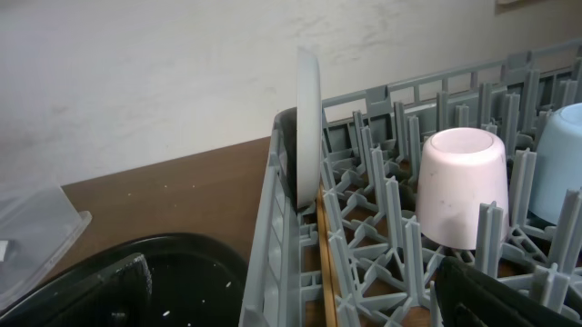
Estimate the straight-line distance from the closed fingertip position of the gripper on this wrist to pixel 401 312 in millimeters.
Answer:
175

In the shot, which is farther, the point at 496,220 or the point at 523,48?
the point at 523,48

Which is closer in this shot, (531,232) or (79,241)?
(531,232)

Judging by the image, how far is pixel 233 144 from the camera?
654 mm

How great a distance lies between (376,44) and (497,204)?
0.413 metres

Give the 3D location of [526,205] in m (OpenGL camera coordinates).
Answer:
(0.206, -0.038, -0.253)

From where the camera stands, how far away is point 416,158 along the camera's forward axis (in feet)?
1.175

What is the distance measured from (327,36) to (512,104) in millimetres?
334

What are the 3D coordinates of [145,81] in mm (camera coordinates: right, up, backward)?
(-289, 164, -592)

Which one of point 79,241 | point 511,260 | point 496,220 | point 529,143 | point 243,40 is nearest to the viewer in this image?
point 496,220

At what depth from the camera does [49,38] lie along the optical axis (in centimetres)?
55.3

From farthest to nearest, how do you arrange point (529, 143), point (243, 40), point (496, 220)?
point (243, 40) → point (529, 143) → point (496, 220)

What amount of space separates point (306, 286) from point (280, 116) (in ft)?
0.791

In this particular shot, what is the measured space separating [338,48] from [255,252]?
1.524 ft

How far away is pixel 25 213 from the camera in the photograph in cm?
51.4

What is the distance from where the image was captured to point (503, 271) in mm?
246

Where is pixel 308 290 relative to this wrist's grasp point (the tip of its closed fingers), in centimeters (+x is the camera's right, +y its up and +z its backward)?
(1.9, -8.0, -17.0)

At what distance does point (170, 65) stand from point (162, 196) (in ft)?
0.840

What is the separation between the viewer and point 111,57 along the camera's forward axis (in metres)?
0.569

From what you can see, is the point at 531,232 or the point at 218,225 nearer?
the point at 531,232

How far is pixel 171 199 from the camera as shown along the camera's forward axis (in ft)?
1.689

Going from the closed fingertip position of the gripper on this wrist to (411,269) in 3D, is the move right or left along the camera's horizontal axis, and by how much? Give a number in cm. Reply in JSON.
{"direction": "right", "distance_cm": 9.4}

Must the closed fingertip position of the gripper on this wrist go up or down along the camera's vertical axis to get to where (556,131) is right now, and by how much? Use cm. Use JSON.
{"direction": "up", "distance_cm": 5.9}

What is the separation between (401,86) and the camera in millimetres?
423

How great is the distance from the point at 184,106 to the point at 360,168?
40.1 centimetres

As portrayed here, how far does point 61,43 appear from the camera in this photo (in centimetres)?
55.6

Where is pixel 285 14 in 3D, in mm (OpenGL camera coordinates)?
(-4, 270, -533)
